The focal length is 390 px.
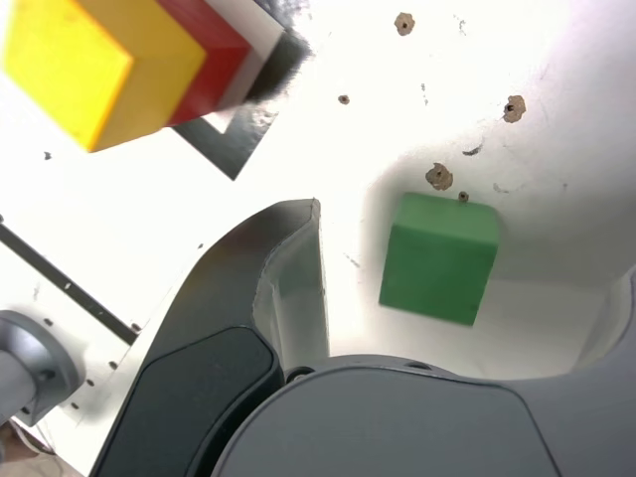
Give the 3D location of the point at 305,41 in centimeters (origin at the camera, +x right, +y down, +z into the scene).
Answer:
(-0.4, -8.7, 17.0)

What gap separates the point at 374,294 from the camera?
0.216 metres

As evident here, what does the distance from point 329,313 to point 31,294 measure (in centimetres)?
27.0

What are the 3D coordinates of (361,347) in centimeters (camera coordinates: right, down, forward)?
(2.8, 6.6, 23.5)

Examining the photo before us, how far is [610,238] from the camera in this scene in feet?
0.538

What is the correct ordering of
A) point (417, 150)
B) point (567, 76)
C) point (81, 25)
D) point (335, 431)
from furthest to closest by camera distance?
point (417, 150) > point (567, 76) > point (81, 25) > point (335, 431)

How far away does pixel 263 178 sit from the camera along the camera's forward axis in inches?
8.14

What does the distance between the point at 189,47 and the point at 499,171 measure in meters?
0.134

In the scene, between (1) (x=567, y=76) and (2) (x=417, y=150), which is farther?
(2) (x=417, y=150)

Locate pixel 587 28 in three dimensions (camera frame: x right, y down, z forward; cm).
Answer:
(9.7, -7.5, 13.7)

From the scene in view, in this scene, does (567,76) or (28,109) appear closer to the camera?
(567,76)

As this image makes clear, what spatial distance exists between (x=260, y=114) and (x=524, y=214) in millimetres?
131

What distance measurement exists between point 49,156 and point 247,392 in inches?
10.28

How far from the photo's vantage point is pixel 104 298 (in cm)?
29.8

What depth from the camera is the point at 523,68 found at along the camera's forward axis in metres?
0.148

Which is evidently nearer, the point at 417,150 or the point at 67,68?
the point at 67,68

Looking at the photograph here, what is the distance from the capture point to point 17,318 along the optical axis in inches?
13.55

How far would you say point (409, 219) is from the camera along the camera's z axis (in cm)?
15.7

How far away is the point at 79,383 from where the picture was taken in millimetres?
369

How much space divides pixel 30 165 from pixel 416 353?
11.02 inches

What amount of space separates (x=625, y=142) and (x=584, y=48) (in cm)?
4.0

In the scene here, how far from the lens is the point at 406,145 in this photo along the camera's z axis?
17.5 centimetres

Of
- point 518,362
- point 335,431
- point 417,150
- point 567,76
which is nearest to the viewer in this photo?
point 335,431
